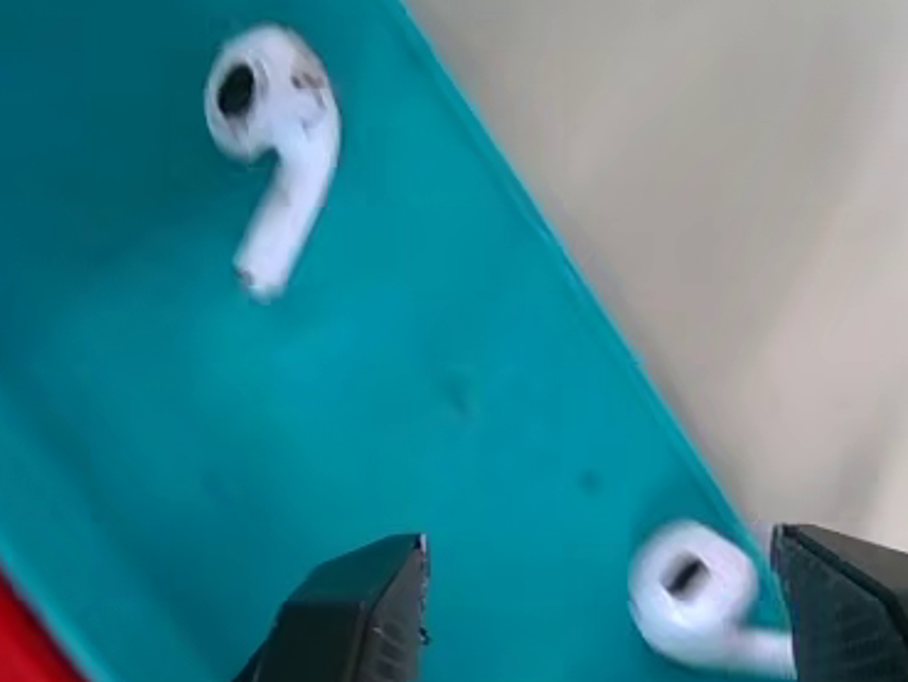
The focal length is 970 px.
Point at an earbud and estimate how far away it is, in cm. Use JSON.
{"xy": [264, 99], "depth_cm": 13.1}
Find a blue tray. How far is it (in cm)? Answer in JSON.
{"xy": [40, 414], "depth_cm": 13.6}
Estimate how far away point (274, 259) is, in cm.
13.9
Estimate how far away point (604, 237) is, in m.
0.16
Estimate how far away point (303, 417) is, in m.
0.15
